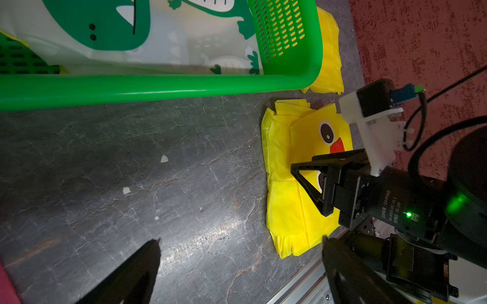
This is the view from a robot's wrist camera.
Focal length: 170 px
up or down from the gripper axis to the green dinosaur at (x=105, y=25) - Up
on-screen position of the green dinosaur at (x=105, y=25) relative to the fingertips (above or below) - Above
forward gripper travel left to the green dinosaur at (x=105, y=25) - 0.105 m
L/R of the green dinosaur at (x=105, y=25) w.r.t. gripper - Left
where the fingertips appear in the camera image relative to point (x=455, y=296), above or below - Above
